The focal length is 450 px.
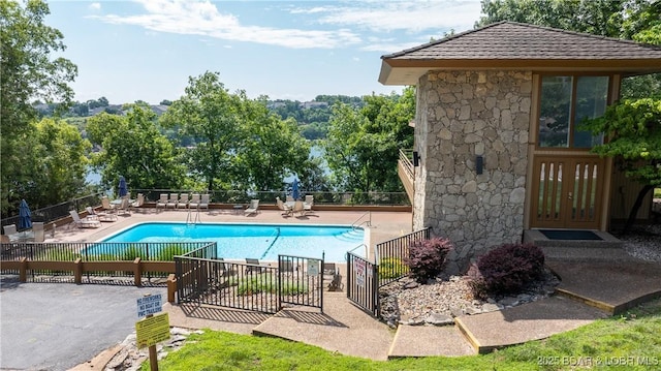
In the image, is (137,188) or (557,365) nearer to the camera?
(557,365)

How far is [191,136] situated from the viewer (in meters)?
27.1

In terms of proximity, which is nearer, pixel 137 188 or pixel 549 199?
pixel 549 199

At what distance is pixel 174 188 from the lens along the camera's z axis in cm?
2648

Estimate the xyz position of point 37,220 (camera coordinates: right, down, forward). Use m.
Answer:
(-12.17, 1.46, 18.53)

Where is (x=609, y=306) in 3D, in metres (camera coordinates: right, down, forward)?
(4.61, 1.99, 7.36)

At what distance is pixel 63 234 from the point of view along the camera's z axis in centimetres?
1778

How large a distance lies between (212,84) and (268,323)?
854 inches

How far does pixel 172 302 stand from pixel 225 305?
3.85 ft

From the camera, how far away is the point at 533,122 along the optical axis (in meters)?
10.6

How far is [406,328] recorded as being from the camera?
7.55 metres

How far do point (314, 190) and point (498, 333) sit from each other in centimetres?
2139

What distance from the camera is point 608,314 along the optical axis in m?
7.34

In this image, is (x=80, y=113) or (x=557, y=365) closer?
(x=557, y=365)

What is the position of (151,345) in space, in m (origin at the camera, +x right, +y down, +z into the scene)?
(-2.35, 2.10, 5.86)

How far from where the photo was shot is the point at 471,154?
35.2 feet

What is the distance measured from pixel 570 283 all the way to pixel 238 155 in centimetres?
2162

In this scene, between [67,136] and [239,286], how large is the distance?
18.2 meters

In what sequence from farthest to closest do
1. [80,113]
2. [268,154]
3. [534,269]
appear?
[80,113], [268,154], [534,269]

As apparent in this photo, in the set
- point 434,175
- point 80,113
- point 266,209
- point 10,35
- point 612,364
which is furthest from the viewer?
point 80,113

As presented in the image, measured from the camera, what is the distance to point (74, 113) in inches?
2785

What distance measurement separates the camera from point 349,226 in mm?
18812

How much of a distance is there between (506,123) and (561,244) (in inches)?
121
